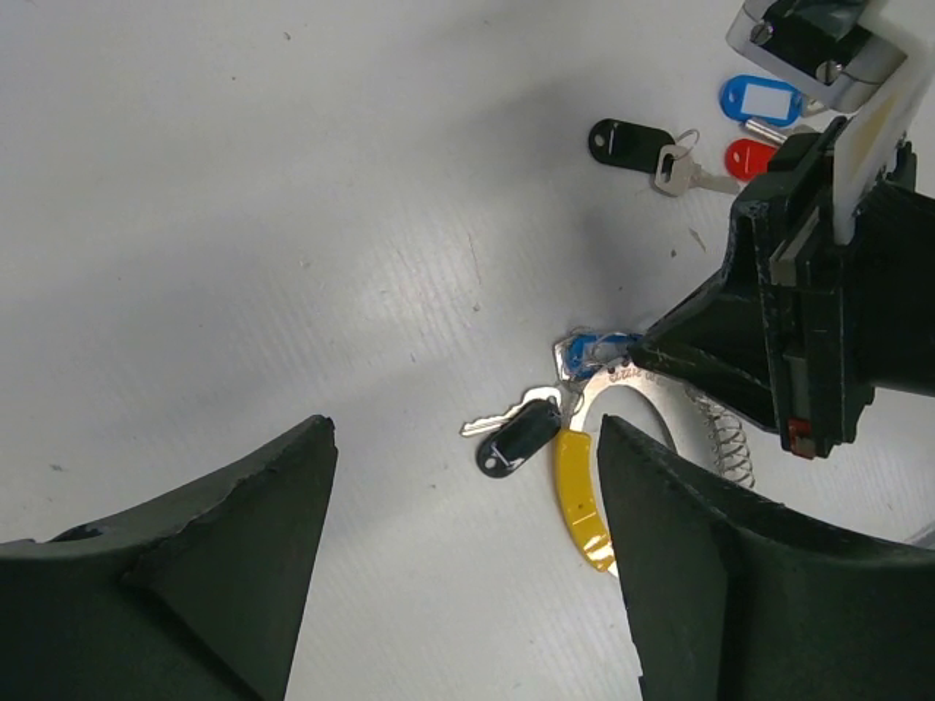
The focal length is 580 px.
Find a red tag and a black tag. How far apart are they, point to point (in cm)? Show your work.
Red tag: at (748, 156), depth ≈ 30.3 cm
Black tag: at (621, 145), depth ≈ 28.5 cm
Offset across the image ≈ 7.3 cm
Depth offset = 30.3 − 28.5 = 1.8 cm
Straight-line distance = √(offset across the image² + depth offset²) = √(7.3² + 1.8²) = 7.5 cm
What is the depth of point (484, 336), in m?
0.279
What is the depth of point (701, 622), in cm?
8.2
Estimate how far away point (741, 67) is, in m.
0.300
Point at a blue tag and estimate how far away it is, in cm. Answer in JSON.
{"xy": [748, 95], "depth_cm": 29.9}
